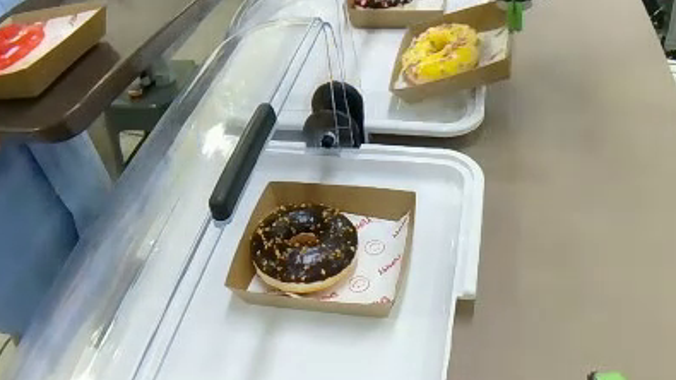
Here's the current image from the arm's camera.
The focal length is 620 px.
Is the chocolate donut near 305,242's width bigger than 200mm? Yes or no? No.
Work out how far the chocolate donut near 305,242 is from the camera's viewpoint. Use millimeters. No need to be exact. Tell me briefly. From the viewpoint of this photo, the chocolate donut near 305,242 is 543mm away.
